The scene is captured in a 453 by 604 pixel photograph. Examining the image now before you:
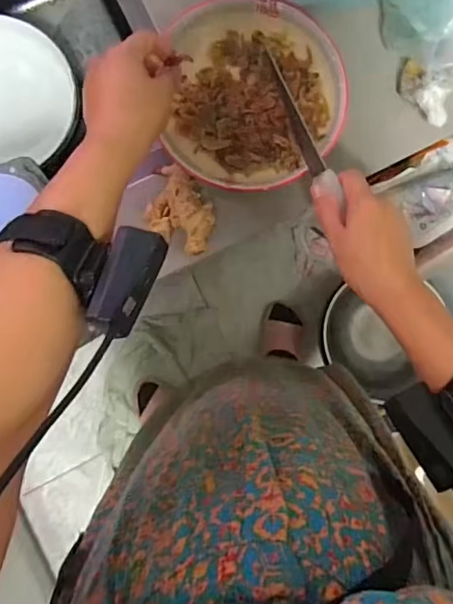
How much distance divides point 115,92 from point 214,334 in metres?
0.976

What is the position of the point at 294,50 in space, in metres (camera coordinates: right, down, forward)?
(0.072, -0.273, 0.504)

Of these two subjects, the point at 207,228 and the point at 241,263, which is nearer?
the point at 207,228

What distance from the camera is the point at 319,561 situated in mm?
334

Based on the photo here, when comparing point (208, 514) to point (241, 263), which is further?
point (241, 263)

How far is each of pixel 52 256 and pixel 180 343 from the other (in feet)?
3.334

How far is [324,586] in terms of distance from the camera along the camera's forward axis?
326 mm

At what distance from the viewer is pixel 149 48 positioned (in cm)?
42.0

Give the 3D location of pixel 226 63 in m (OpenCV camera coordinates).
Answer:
(-0.002, -0.254, 0.505)

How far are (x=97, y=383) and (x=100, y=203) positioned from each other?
3.377 feet

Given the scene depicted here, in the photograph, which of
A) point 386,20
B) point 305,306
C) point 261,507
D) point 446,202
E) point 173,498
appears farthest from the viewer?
point 305,306

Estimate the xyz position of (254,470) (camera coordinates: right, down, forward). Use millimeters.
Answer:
(23, 118, 397)

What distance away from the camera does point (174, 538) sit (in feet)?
1.189

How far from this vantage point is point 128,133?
1.273 feet

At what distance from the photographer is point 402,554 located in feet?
1.236

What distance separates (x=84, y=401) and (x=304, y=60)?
3.470ft

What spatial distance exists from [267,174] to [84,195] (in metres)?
0.218

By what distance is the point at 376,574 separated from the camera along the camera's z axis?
1.117ft

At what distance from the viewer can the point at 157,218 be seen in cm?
52.7

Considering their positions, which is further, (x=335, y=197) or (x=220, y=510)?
(x=335, y=197)

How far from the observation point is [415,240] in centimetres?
62.7

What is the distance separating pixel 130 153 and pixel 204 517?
0.264 m

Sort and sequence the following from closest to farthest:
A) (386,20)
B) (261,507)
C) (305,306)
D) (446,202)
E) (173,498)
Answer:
(261,507)
(173,498)
(386,20)
(446,202)
(305,306)
